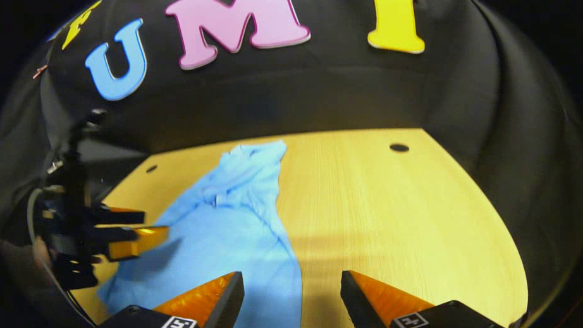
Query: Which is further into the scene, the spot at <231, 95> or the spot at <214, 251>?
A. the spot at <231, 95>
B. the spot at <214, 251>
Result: A
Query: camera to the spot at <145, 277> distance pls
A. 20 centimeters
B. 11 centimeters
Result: A
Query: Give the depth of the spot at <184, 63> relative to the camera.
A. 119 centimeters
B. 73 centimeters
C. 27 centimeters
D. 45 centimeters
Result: D
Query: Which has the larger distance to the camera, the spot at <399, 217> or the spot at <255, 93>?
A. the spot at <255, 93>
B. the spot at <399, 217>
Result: A
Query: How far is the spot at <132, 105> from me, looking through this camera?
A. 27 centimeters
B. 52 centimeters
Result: B
